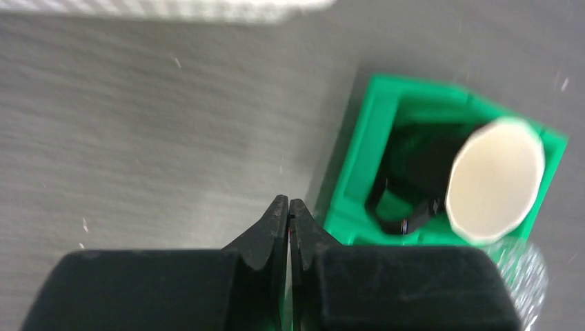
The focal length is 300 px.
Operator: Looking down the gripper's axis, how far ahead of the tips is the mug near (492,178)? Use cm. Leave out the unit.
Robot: 4.2
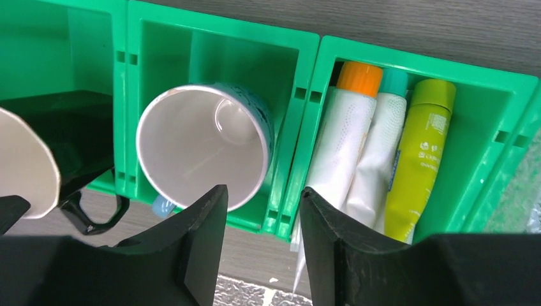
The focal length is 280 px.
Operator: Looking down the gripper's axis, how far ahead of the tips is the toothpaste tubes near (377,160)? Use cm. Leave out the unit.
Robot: 4.6
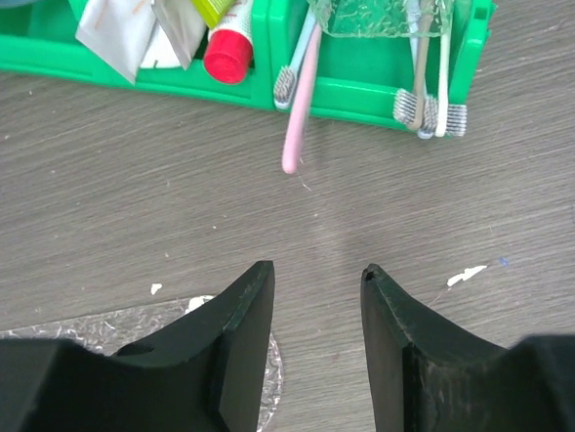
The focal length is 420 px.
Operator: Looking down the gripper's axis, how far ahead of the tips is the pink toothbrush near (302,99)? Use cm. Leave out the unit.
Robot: 14.1
